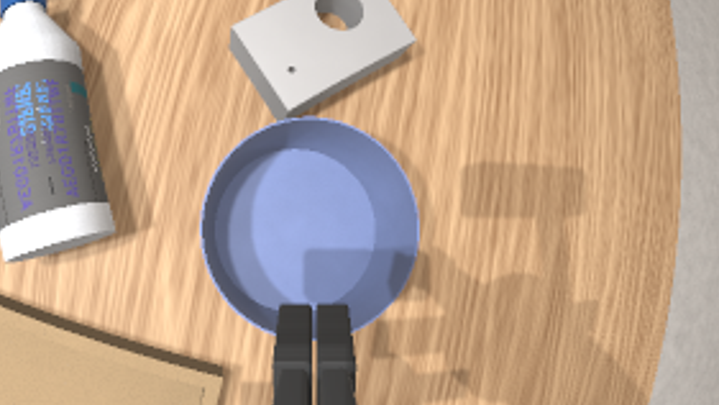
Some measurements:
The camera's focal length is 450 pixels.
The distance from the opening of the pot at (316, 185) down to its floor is 51 millimeters.
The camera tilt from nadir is 18 deg.
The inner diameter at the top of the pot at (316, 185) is 109 millimeters.
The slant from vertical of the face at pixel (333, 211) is 90 deg.
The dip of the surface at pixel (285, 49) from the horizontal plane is 0 deg.
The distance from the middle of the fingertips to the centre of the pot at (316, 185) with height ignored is 36 millimeters.
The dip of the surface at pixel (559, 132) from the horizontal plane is 0 deg.
